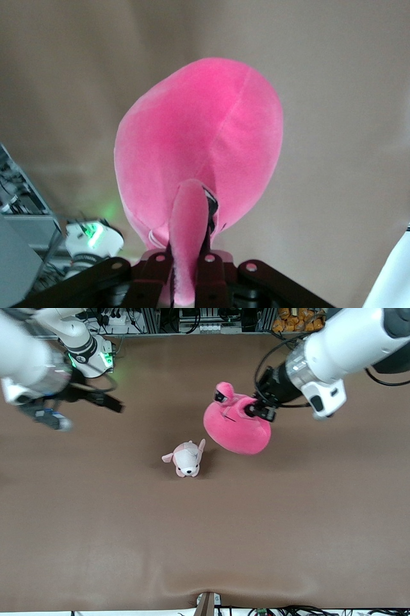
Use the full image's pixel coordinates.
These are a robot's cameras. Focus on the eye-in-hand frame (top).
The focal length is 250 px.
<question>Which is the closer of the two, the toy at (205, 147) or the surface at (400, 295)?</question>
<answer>The toy at (205, 147)</answer>
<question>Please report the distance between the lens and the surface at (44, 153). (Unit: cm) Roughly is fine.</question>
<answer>Roughly 74 centimeters</answer>
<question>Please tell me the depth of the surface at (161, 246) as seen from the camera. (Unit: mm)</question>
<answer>Roughly 165 millimeters</answer>
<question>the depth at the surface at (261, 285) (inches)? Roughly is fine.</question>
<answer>Roughly 4 inches</answer>
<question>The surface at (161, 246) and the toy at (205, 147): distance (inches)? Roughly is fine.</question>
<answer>Roughly 3 inches</answer>
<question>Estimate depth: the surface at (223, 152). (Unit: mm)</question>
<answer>Roughly 170 millimeters</answer>
